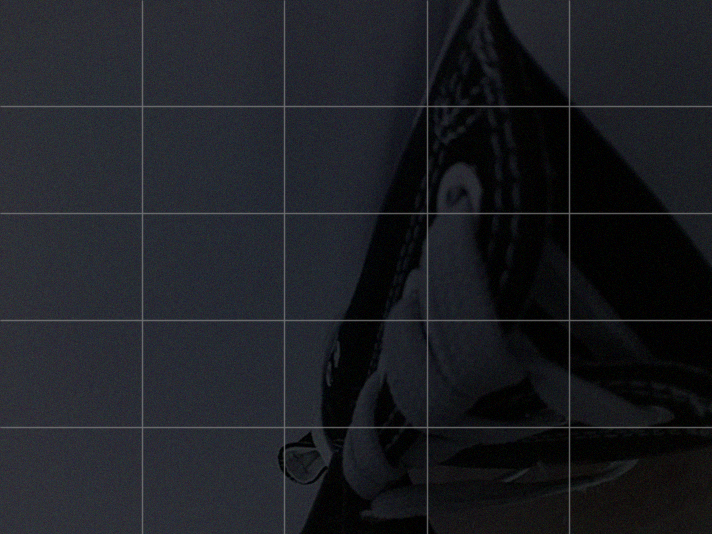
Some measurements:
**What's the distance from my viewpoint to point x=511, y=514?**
~18.4 cm

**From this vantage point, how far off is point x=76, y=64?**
~10.5 cm

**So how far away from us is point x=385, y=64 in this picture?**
~15.9 cm

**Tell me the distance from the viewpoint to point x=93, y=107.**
~11.9 cm

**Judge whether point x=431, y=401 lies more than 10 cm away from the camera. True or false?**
False

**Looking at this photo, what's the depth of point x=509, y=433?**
~7.2 cm

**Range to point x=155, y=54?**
~11.9 cm

